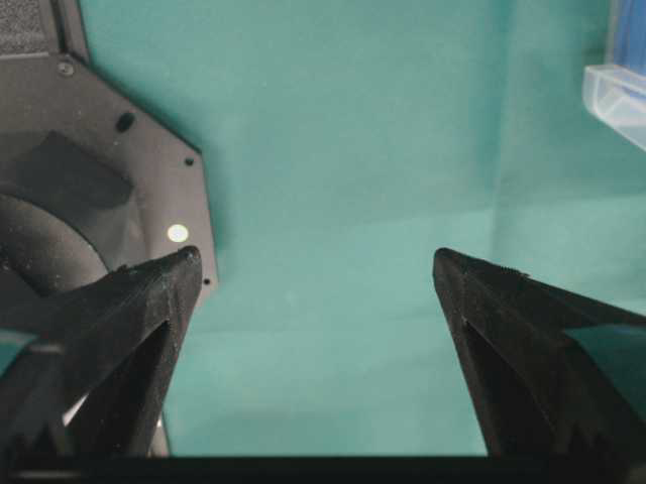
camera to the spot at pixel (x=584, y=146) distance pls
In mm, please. around 402 millimeters
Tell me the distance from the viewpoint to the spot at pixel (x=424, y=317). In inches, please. around 17.8 inches
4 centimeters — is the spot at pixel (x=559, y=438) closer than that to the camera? nope
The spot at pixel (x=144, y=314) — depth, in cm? around 12.6 centimeters
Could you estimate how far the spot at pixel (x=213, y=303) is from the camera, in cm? around 43.1 centimeters
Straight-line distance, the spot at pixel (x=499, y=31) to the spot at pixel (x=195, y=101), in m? around 0.178 meters
